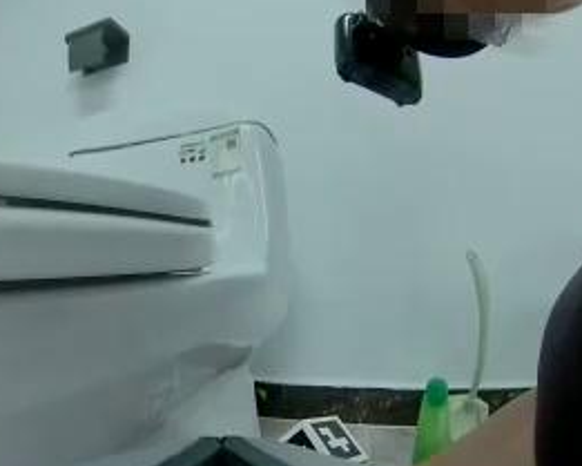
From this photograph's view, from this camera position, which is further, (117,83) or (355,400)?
(117,83)

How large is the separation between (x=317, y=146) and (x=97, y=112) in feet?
2.197

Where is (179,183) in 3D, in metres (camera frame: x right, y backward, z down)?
(-0.170, -0.500, -0.079)

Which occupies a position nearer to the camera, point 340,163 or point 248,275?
point 248,275

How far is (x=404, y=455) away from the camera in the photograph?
2.105 ft

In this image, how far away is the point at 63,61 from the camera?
36.68 inches

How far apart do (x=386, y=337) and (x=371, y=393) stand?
0.137m

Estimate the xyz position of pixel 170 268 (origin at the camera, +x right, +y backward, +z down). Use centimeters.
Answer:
(-7.8, -20.7, 2.3)

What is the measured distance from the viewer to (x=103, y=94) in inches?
35.45

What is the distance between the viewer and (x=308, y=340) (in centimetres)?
78.4

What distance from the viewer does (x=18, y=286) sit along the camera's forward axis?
0.108 meters

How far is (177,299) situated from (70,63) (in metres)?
1.001

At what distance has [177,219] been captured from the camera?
0.228m

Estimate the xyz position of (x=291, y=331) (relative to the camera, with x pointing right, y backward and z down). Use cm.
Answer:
(0.4, -79.1, 23.5)

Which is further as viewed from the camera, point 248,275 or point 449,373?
point 449,373

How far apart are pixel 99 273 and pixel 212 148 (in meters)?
0.391

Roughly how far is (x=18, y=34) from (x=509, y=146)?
5.506 ft

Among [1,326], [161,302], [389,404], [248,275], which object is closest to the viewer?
[1,326]

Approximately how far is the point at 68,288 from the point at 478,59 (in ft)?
3.239

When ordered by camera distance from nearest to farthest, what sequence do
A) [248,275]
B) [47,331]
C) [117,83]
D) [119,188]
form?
1. [47,331]
2. [119,188]
3. [248,275]
4. [117,83]

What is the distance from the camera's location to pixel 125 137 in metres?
0.537

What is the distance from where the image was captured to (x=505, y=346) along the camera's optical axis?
28.86 inches

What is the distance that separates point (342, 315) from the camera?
780 millimetres
